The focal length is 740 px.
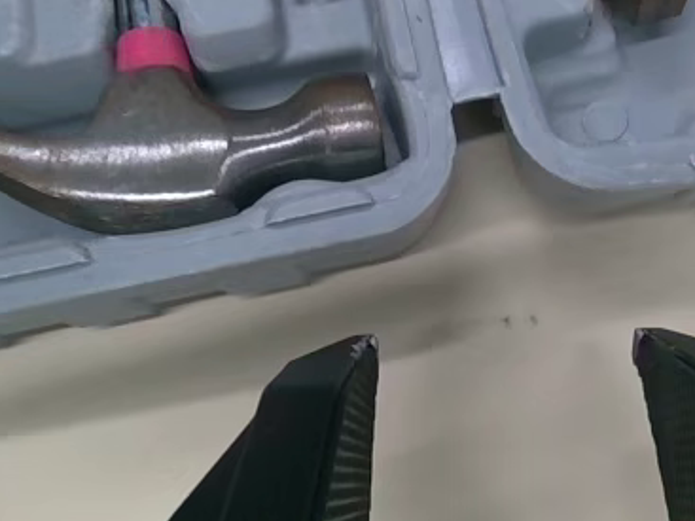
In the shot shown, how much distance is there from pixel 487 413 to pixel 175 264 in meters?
0.058

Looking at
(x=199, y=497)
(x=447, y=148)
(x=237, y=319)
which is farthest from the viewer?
(x=237, y=319)

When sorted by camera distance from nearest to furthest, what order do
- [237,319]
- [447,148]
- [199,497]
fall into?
1. [199,497]
2. [447,148]
3. [237,319]

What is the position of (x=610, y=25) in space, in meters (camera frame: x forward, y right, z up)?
(0.140, 0.051, 0.046)

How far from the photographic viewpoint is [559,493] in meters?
0.122

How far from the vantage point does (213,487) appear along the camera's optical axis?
71 mm

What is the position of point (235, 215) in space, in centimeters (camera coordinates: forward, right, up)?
(12.6, -1.8, 0.7)

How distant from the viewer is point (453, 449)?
12.7 cm

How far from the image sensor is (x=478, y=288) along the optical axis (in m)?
0.136

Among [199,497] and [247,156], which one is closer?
[199,497]

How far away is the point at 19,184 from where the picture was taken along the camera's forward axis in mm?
127

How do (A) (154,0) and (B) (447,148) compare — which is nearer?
(B) (447,148)

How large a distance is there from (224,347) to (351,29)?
2.51 inches

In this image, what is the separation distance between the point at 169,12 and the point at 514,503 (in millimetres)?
107

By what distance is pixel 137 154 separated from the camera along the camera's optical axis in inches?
4.96

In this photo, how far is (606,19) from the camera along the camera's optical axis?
140mm

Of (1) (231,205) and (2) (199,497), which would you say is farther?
(1) (231,205)

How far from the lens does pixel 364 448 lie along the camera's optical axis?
10.1 centimetres

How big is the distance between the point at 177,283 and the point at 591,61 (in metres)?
0.086

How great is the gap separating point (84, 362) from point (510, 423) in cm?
7.8

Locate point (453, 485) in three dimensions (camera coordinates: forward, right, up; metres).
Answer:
(0.125, 0.018, -0.039)

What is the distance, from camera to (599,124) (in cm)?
13.6
